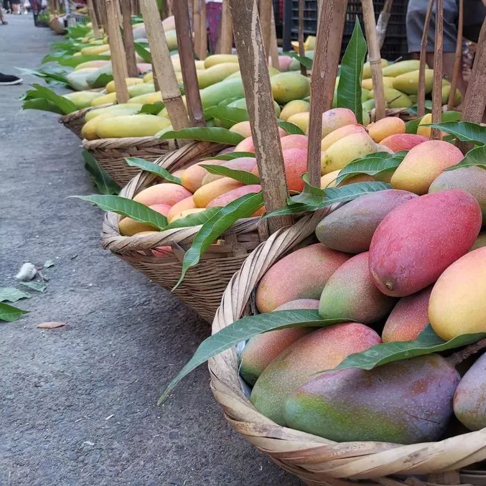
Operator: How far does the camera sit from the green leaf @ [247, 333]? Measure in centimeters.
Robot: 65.8 centimetres
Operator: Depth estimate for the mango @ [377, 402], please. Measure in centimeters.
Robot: 60.8 centimetres
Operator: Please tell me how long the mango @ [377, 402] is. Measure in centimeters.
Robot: 12.4 centimetres
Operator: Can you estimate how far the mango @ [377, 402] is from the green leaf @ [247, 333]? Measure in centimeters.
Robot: 12.0 centimetres
